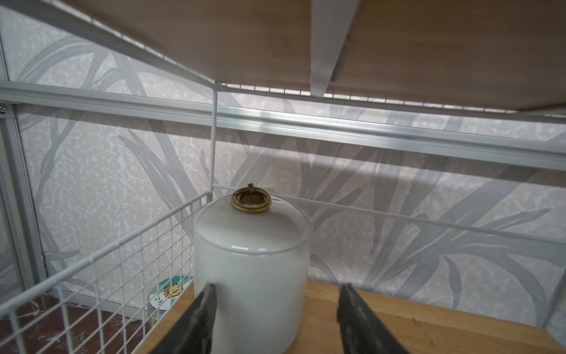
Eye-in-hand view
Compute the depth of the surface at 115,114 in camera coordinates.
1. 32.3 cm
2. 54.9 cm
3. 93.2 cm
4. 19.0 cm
1
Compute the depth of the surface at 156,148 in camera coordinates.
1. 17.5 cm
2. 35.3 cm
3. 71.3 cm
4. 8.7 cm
2
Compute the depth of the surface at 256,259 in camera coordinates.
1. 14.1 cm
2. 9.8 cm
2
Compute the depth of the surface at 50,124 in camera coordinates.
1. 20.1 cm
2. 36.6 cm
2
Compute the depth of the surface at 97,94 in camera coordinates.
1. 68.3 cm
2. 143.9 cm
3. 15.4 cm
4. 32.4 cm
4
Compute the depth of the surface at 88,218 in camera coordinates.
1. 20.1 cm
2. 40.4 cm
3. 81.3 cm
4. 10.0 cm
2
